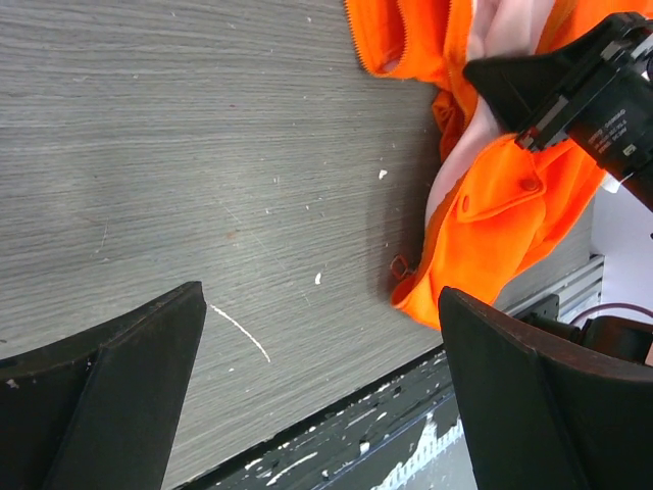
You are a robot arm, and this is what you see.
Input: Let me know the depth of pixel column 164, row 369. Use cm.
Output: 11 cm
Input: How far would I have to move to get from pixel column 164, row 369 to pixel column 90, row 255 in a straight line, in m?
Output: 0.14 m
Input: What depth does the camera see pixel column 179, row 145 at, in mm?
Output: 235 mm
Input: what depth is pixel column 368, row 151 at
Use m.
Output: 0.33 m
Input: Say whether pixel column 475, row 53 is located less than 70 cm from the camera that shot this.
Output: Yep
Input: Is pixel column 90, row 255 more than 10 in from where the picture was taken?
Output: Nope
